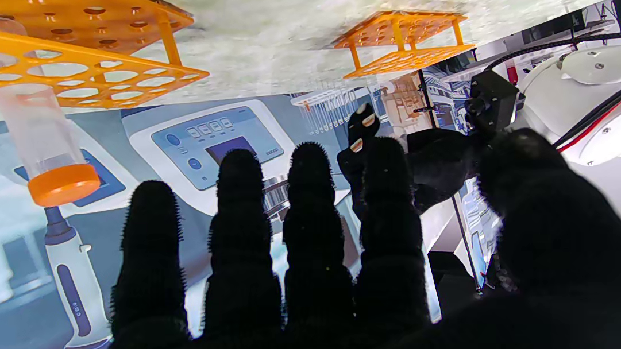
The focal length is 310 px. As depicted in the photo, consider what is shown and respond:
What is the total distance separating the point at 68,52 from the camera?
0.162m

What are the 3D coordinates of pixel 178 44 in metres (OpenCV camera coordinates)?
(-0.134, -0.133, 0.315)

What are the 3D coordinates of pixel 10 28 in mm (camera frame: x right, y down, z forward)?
(-188, -91, 190)

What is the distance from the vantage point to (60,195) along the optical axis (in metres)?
0.185

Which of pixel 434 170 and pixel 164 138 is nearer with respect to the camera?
pixel 434 170

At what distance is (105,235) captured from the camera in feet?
1.854

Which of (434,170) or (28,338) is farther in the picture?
(28,338)

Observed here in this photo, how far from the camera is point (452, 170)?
290mm

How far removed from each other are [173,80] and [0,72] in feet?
0.369

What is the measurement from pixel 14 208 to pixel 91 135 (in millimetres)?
165

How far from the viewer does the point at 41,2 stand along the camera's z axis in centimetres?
18.5

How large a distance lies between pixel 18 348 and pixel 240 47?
542mm

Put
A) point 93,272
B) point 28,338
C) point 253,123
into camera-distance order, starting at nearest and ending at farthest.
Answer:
point 28,338 → point 93,272 → point 253,123

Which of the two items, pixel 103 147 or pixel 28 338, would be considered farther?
pixel 103 147

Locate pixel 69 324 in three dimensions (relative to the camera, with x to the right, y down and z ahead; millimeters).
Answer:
(-388, 242, 507)

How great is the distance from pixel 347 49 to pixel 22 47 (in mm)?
443

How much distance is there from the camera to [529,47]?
61.18 inches

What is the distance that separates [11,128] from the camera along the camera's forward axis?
0.184 m

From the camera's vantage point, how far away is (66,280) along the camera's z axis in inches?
20.25

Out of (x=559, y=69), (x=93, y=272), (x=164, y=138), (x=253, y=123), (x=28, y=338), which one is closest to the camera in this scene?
(x=559, y=69)

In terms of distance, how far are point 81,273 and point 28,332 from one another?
10.0 cm

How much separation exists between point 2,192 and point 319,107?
0.893 metres

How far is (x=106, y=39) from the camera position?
0.821ft
